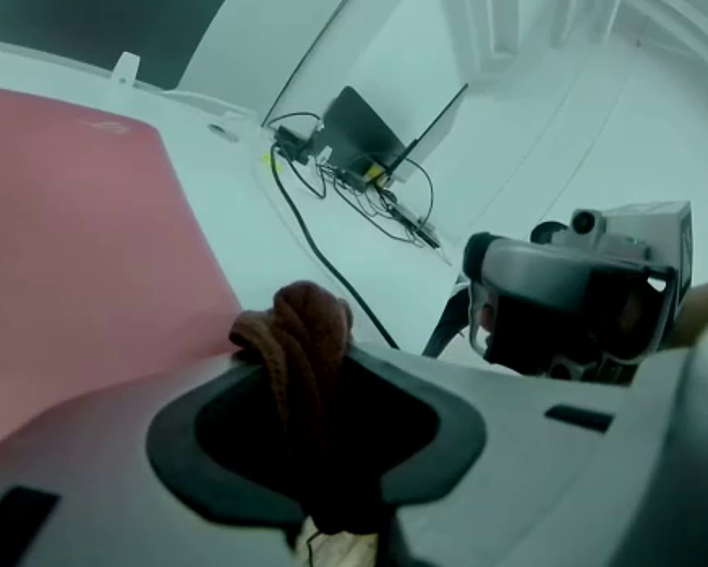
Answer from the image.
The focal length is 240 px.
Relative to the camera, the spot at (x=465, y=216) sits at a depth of 1.499 metres.
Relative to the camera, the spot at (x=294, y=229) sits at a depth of 0.281 metres.
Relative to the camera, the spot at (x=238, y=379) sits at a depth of 0.073 metres.
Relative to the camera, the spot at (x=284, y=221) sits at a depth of 0.279 metres.
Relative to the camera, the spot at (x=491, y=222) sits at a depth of 1.449 metres.
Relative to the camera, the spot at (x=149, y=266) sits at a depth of 0.117 metres.
